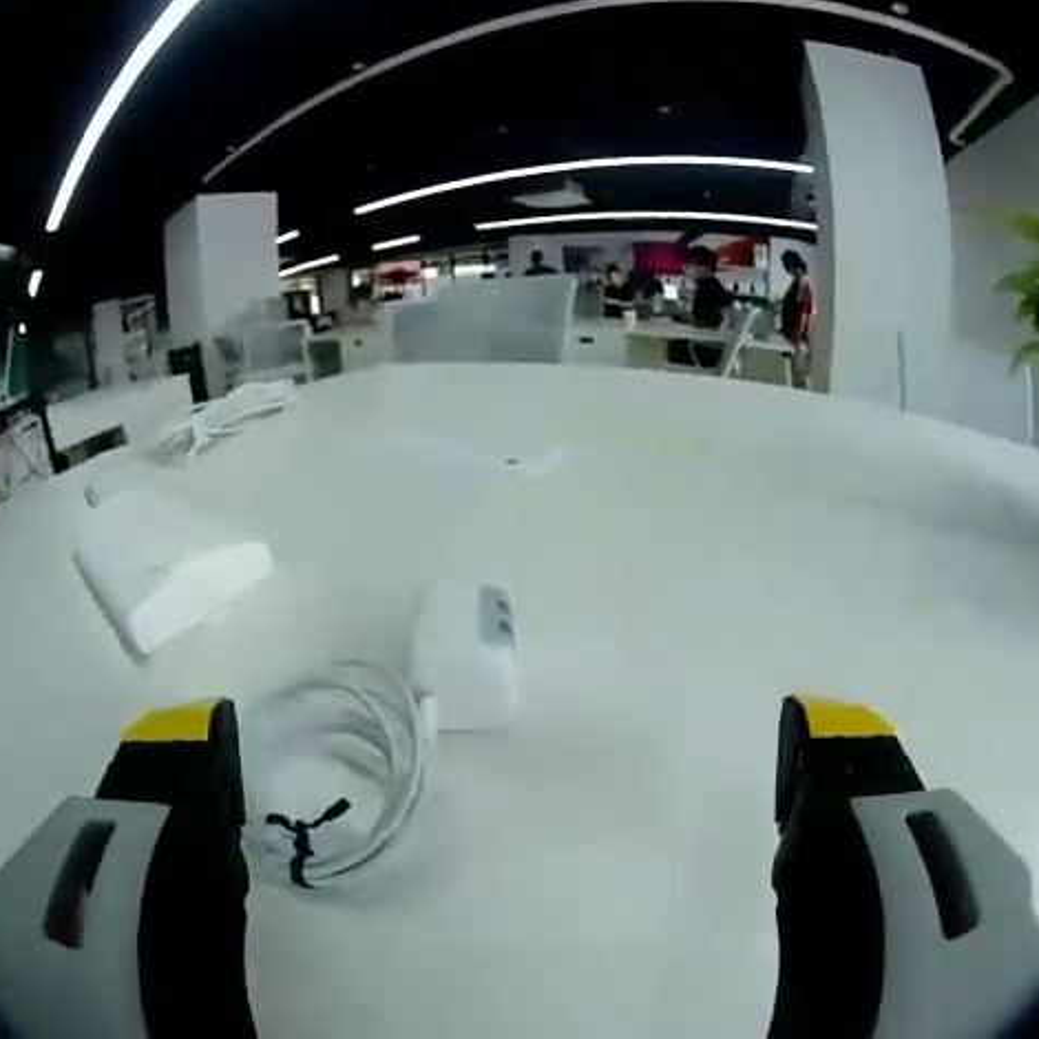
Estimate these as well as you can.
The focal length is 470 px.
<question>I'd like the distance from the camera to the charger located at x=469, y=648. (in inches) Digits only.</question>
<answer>5.2</answer>
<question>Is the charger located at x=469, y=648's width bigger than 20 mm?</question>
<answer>Yes.</answer>
